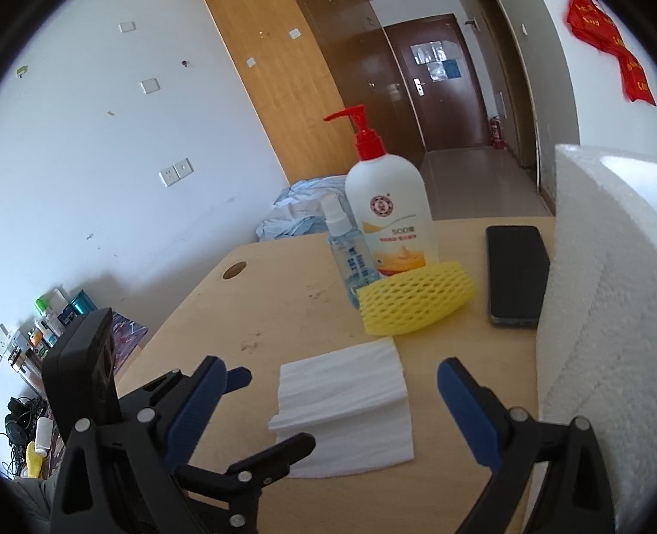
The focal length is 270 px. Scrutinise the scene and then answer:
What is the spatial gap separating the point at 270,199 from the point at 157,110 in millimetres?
910

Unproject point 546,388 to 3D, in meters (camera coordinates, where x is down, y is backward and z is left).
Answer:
(0.075, -0.111, -0.141)

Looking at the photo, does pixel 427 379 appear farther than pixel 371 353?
No

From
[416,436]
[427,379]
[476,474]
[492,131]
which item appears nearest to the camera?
[476,474]

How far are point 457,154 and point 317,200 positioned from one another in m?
2.616

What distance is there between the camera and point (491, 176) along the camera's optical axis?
2.143m

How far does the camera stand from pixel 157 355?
36.4 cm

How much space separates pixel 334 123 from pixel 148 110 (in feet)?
3.358

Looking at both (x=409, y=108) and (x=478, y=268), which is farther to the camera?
(x=409, y=108)

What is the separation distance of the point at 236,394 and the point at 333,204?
0.220 metres

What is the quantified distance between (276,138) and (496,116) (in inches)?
119.06

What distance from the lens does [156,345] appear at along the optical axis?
39.4cm

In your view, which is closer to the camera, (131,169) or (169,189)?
(131,169)

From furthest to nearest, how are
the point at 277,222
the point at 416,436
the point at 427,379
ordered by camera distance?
the point at 277,222 → the point at 427,379 → the point at 416,436

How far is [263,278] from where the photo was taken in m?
0.433

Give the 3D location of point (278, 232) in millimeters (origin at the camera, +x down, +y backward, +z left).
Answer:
(-183, -1377, 265)

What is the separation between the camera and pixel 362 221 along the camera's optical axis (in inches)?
10.23

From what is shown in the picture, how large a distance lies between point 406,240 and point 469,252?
104 millimetres

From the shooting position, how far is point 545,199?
4.824 ft

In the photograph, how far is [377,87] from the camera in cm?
183.5

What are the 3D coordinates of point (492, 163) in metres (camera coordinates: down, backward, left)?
(-1.193, -2.389, -1.827)

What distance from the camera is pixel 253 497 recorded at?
0.292ft

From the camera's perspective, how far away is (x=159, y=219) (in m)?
1.003
